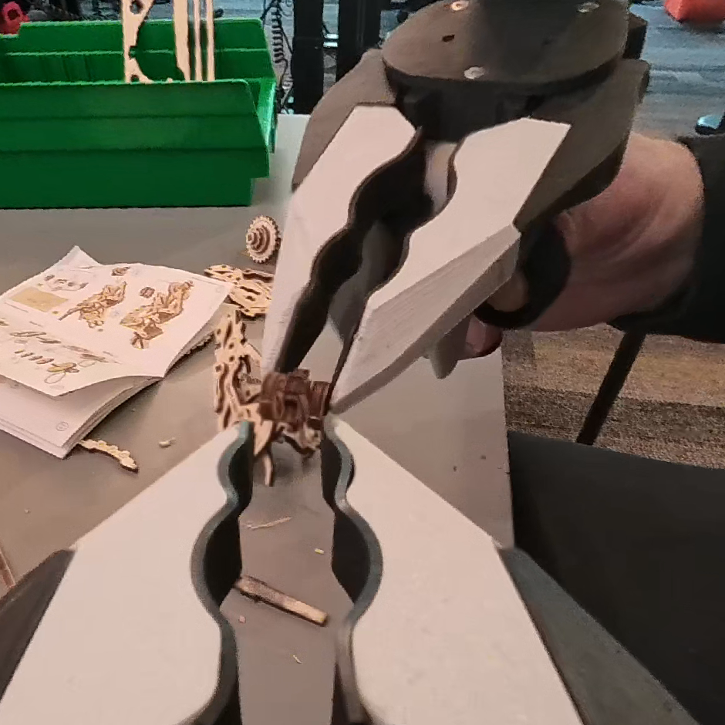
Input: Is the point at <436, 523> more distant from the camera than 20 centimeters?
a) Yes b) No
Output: b
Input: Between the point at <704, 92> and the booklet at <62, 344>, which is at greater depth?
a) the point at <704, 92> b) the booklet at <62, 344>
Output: a
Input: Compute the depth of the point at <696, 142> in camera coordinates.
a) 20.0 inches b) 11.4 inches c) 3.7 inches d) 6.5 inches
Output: b
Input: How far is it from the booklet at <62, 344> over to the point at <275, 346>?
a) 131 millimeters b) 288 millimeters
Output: b
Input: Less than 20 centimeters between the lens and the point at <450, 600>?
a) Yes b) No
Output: a
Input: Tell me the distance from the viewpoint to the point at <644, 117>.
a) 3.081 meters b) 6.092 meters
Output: a
